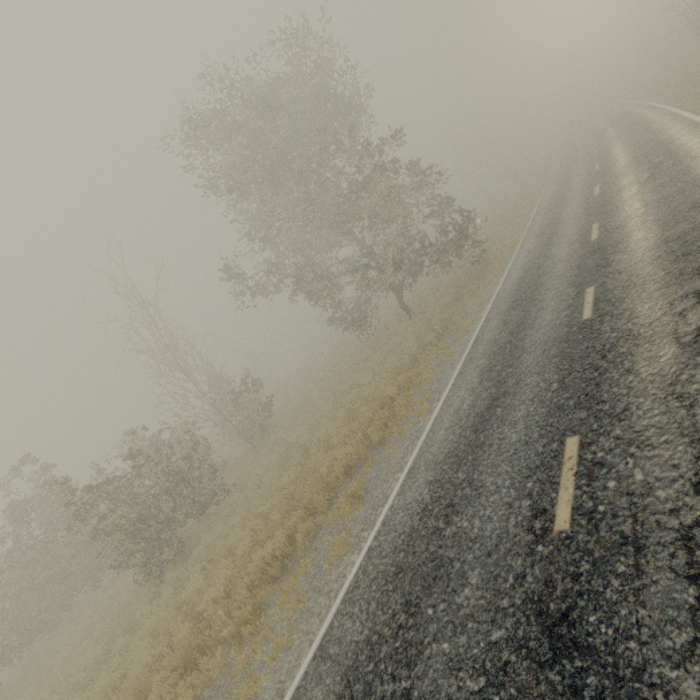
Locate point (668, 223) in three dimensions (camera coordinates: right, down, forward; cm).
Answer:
(691, -272, 910)

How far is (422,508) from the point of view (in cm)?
676

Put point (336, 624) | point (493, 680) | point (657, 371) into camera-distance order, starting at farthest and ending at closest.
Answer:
1. point (336, 624)
2. point (657, 371)
3. point (493, 680)

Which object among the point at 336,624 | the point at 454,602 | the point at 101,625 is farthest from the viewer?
the point at 101,625

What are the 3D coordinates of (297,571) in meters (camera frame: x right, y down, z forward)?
(-1.01, 4.36, 8.39)

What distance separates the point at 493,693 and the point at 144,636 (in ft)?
35.5

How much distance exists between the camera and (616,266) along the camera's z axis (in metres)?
9.12

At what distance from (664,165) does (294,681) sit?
16.3 m

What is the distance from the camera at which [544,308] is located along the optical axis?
397 inches

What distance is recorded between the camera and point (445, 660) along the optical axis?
412 centimetres

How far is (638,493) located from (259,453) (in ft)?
65.9

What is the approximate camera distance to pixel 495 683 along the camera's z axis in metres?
3.58

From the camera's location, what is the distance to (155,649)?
1041 centimetres

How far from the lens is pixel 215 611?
8675mm

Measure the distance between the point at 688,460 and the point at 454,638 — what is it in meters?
2.90

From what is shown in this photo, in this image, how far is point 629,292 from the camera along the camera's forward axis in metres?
7.72

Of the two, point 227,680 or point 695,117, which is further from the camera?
point 695,117

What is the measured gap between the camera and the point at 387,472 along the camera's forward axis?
30.9ft

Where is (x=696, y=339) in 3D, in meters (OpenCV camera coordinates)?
(4.49, -0.13, 5.39)

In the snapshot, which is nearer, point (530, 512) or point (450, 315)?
point (530, 512)

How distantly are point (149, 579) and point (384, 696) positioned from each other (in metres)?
13.1

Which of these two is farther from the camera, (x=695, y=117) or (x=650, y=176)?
(x=695, y=117)
